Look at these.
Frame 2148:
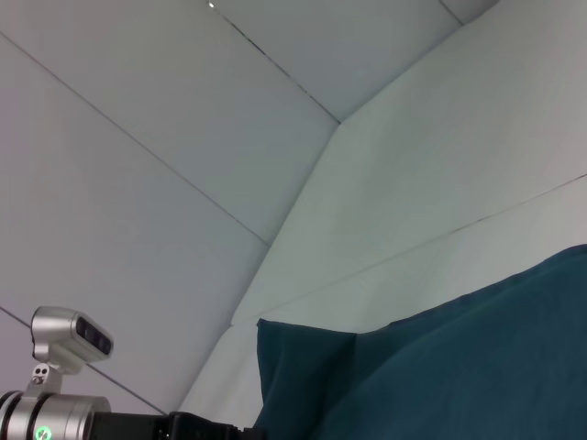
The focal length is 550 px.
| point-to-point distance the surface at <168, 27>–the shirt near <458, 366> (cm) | 94.4 |
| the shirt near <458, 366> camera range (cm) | 43.3 |
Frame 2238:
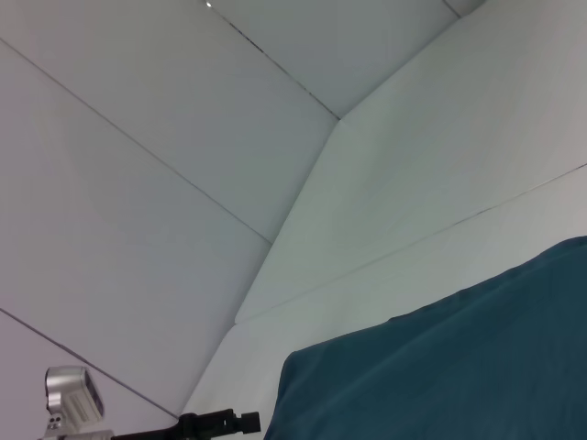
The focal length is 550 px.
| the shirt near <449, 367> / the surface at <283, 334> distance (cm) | 38.1 |
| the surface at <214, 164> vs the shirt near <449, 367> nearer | shirt near <449, 367> |
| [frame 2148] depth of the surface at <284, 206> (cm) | 119.0 |
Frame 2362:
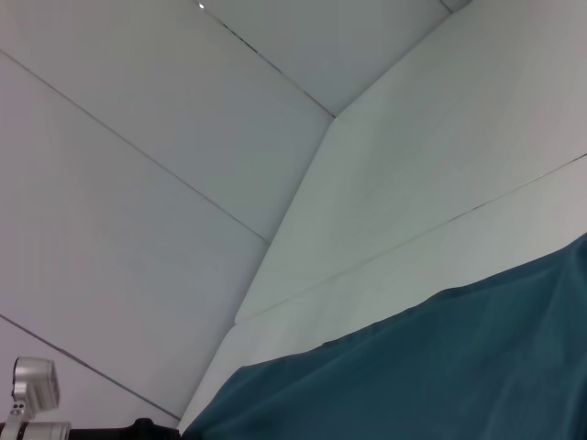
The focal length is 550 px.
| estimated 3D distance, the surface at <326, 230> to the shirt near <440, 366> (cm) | 47.6 |
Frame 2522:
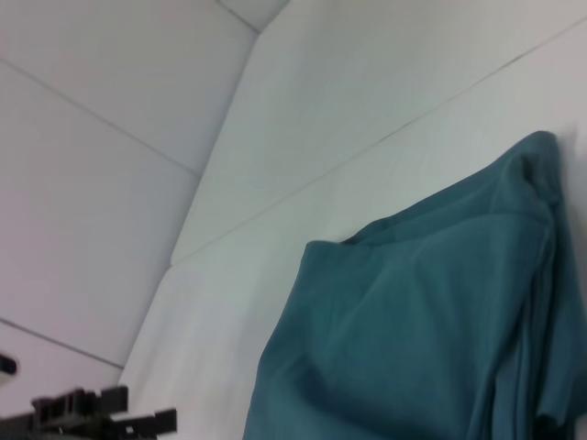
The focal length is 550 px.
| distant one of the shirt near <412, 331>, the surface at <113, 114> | surface at <113, 114> |
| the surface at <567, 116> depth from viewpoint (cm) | 35.6 |
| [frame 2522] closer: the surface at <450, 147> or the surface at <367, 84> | surface at <450, 147> |
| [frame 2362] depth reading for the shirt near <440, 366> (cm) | 44.3 |
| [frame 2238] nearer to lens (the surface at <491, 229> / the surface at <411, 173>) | surface at <491, 229> |
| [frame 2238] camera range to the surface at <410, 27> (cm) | 108.1 |
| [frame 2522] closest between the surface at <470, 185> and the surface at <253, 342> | surface at <470, 185> |
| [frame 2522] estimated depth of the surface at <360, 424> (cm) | 35.9 |
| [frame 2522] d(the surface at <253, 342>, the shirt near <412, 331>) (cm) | 23.2 |
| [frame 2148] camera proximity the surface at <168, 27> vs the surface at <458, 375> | surface at <458, 375> |
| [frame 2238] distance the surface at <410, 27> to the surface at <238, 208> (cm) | 48.9 |
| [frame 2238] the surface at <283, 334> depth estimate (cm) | 78.9 |
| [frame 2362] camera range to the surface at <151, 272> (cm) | 100.5 |
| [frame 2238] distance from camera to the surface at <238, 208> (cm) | 112.7 |
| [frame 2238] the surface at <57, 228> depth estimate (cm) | 94.1 |
